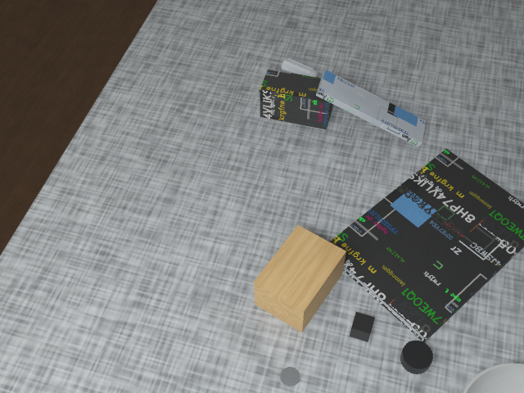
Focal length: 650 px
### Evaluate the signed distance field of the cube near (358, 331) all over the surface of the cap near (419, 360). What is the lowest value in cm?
3.8cm

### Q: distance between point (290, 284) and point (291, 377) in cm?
10.2cm

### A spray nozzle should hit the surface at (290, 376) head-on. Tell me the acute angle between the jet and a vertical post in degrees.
0 degrees

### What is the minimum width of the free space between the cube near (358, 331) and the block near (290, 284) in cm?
4.2cm

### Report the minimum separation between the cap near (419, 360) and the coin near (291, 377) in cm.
11.5cm

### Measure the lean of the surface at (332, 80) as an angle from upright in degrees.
67 degrees

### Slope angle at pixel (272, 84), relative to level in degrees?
0 degrees

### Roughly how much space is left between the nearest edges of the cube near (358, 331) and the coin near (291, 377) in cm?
7.3cm

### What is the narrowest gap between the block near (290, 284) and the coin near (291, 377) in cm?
4.4cm

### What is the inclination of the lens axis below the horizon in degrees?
53 degrees

